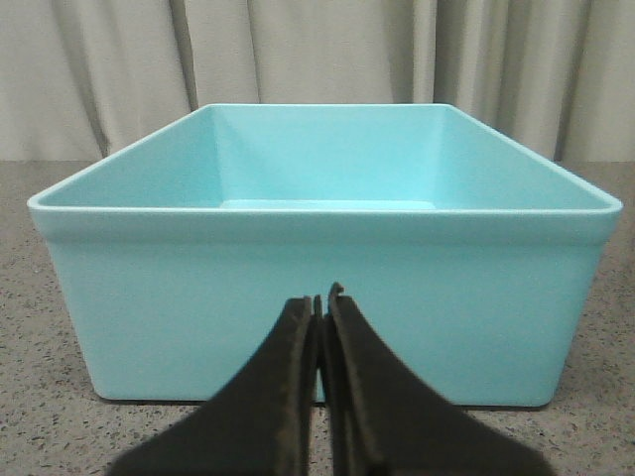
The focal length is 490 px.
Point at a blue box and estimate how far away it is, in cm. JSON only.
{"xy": [463, 242], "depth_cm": 19.0}
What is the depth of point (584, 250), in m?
0.191
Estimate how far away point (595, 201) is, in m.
0.205
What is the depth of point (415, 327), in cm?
20.8
